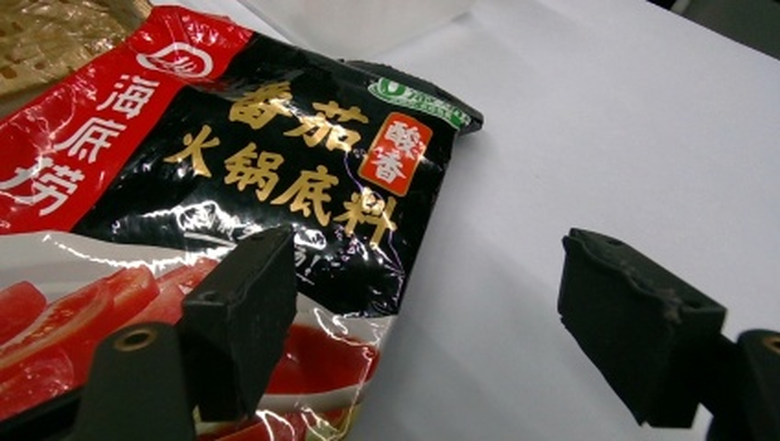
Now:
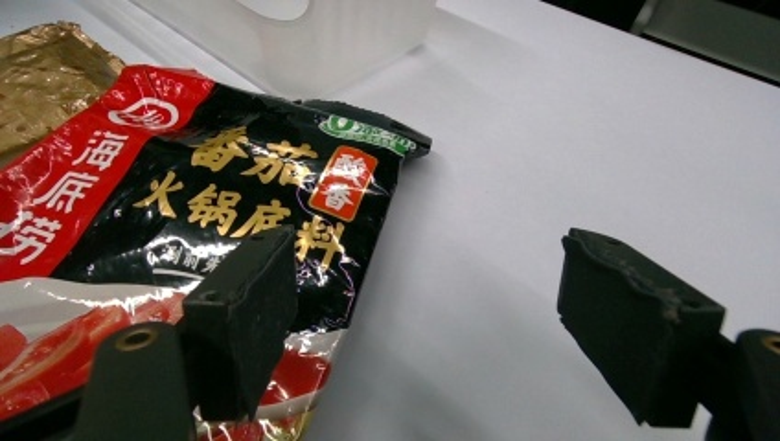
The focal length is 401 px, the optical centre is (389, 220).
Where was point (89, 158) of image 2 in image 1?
[115, 104]
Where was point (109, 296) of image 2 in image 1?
[136, 258]
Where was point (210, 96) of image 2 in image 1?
[248, 46]
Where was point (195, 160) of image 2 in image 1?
[234, 115]
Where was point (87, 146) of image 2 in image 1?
[113, 90]
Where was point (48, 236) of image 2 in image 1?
[70, 186]
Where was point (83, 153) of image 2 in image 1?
[109, 98]
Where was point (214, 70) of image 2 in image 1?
[246, 21]
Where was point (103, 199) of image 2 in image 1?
[131, 150]
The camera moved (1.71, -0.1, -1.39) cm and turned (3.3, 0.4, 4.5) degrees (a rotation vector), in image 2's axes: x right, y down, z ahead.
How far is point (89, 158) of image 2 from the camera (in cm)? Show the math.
In image 1: (115, 104)
Lens distortion: small
Corrected for the turn = (115, 104) rotated by (-3.3, -0.4, -4.5) degrees = (107, 150)
Disparity in x = 107 - 89 = 18 px
Pixels from centre = 107 - 389 = -282 px
Depth = (focal length * move right - pixels from centre * move ahead) / disparity = (401 * 1.71 - (-282) * (-1.39)) / 18 = (685.71 - 391.98) / 18 = 293.73 / 18 = 16.3 cm
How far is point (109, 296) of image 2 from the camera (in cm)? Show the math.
In image 1: (136, 258)
Lens distortion: small
Corrected for the turn = (136, 258) rotated by (-3.3, -0.4, -4.5) degrees = (135, 302)
Disparity in x = 135 - 109 = 26 px
Pixels from centre = 135 - 389 = -254 px
Depth = (focal length * move right - pixels from centre * move ahead) / disparity = (401 * 1.71 - (-254) * (-1.39)) / 26 = (685.71 - 353.06) / 26 = 332.65 / 26 = 12.8 cm
